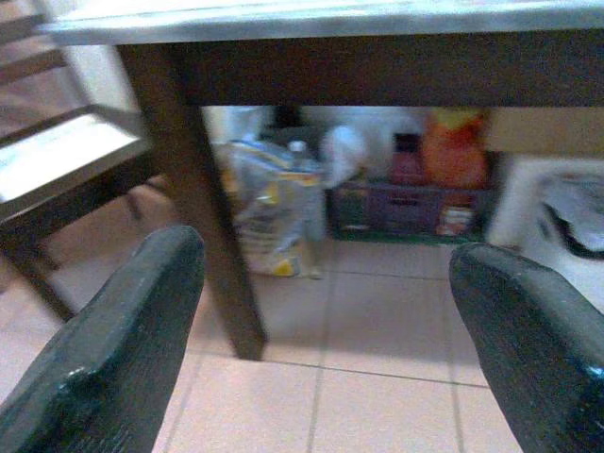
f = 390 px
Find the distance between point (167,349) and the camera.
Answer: about 7.7 centimeters
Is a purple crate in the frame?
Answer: yes
